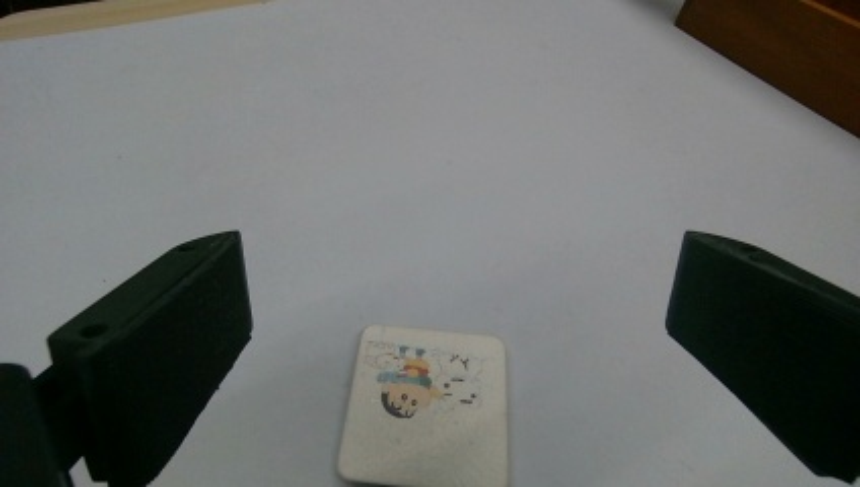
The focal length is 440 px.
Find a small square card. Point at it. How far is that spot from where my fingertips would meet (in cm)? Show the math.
Where the fingertips would meet: at (467, 273), depth ≈ 11.4 cm
Small square card: at (424, 431), depth ≈ 15.7 cm
Forward = object depth − fingertip depth = 15.7 − 11.4 = 4.3 cm
Right of the fingertips ≈ -1.2 cm
Down from the fingertips ≈ 5.9 cm
Straight-line distance = √(forward² + right² + down²) = √(4.3² + (-1.2)² + 5.9²) = 7.4 cm
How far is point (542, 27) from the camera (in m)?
0.350
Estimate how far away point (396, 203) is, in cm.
22.6
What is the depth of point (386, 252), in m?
0.207
